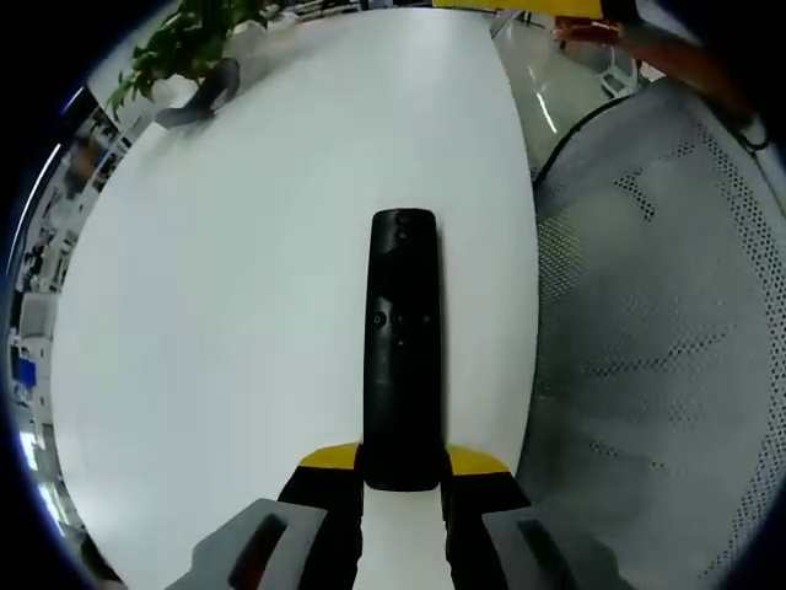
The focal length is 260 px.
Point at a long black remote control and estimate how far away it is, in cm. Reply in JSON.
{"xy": [402, 451], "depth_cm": 10.4}
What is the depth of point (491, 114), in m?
0.190
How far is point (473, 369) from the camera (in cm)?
13.5
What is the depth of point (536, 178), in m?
0.161
